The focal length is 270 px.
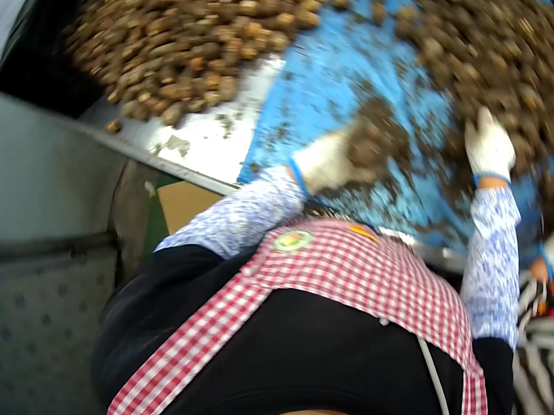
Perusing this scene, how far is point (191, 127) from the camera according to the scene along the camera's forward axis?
602mm

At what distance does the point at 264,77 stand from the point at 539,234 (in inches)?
29.46

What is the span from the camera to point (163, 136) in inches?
23.43

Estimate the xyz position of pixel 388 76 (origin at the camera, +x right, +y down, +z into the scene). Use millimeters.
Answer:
(225, -273, 470)

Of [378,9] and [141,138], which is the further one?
[141,138]

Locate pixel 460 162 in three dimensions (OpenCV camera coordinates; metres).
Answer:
(0.370, -0.088, 0.444)

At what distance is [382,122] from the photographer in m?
0.484

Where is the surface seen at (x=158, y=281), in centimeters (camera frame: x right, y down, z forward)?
(-9.9, 6.0, 19.7)

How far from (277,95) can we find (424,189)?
1.200 feet

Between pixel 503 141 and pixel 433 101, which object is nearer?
pixel 503 141

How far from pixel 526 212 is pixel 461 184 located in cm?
19.6

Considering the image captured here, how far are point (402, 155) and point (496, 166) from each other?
198 millimetres

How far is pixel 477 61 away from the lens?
1.210ft

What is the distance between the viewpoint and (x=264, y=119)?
1.803 ft

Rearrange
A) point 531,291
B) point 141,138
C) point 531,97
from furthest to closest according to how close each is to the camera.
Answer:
point 141,138
point 531,97
point 531,291

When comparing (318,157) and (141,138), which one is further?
(141,138)

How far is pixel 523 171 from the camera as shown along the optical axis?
0.345m

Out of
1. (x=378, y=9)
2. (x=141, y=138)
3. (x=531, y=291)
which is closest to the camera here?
(x=531, y=291)

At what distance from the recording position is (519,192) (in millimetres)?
408

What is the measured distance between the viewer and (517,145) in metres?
0.347

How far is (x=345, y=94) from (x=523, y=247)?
0.539m

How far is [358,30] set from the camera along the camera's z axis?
1.596 feet

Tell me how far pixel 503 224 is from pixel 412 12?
0.517 metres
